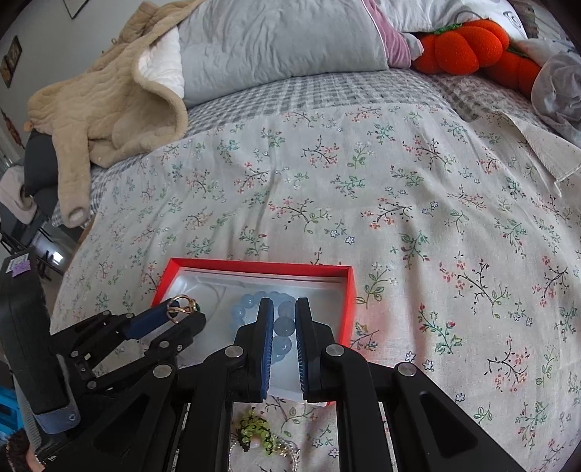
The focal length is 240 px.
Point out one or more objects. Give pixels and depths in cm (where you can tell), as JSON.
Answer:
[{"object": "grey pillow", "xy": [277, 41]}, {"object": "beige blanket", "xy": [113, 102], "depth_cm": 62.3}, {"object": "box", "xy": [351, 293], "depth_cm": 15.7}, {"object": "ring", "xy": [182, 303]}, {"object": "clear bead bracelet", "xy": [262, 465]}]

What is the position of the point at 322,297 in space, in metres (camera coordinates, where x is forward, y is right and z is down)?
(0.162, 0.023, 0.043)

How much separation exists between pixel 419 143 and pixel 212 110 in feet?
1.642

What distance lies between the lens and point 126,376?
0.277 ft

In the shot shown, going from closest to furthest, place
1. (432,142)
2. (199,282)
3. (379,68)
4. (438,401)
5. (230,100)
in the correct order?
(438,401) → (199,282) → (432,142) → (379,68) → (230,100)

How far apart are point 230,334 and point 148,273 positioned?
0.654 feet

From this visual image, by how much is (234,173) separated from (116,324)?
291 mm

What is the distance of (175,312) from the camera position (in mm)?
176

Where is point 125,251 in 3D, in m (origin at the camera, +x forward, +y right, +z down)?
(0.339, -0.290, 0.025)

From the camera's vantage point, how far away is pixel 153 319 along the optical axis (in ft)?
0.557

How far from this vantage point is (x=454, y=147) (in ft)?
0.864

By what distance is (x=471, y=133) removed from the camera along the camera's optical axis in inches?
10.33

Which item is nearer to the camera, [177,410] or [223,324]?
[177,410]

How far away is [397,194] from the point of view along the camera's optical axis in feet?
0.863

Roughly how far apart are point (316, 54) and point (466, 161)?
17.23 inches

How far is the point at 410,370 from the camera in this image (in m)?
0.061

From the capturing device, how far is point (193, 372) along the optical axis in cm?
6.6

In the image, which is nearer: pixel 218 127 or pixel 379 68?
pixel 218 127
